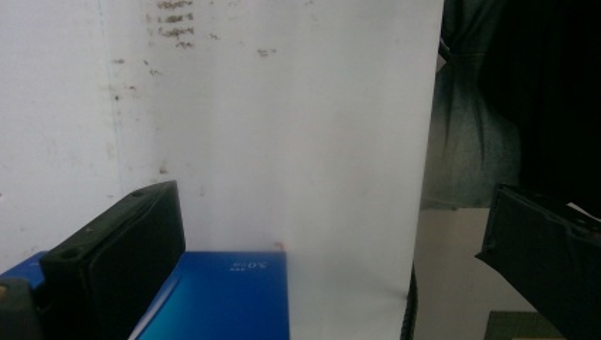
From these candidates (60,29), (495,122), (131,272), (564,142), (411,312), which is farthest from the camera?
(495,122)

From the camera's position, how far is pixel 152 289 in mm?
79

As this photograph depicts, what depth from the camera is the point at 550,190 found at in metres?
0.412

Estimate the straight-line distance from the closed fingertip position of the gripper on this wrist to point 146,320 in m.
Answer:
0.184

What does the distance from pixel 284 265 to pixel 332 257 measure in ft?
0.196

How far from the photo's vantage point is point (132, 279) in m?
0.070

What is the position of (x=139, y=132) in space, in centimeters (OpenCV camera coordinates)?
(-15.0, -3.5, 28.4)

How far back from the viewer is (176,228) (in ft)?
0.296

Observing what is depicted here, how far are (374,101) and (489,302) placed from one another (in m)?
1.253

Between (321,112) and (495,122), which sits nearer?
(321,112)

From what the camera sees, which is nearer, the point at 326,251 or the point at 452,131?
the point at 326,251

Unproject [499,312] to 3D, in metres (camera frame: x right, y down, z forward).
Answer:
(0.780, 0.559, 1.199)

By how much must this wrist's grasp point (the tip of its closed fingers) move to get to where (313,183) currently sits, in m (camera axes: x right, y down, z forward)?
(0.003, 0.006, 0.194)

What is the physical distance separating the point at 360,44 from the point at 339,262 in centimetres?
22.0

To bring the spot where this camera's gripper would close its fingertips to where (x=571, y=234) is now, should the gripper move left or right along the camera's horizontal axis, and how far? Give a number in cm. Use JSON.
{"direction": "right", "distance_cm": 4.8}

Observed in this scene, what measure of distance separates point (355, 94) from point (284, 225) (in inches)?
5.82

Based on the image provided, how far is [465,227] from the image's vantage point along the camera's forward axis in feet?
3.583

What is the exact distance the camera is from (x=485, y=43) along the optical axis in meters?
0.414

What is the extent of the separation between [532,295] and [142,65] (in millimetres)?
304

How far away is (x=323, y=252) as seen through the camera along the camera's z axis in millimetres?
326

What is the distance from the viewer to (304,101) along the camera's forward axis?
288 mm

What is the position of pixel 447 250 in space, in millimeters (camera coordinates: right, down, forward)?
(529, 288, 1108)

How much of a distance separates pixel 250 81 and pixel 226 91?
0.024 meters

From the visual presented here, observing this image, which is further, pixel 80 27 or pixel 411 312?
pixel 411 312

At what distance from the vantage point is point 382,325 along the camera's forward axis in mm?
353

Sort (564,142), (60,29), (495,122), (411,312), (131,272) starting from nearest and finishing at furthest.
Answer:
(131,272) < (60,29) < (411,312) < (564,142) < (495,122)

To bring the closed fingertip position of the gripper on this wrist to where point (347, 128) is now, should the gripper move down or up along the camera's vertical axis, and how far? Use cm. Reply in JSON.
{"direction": "up", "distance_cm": 4.8}
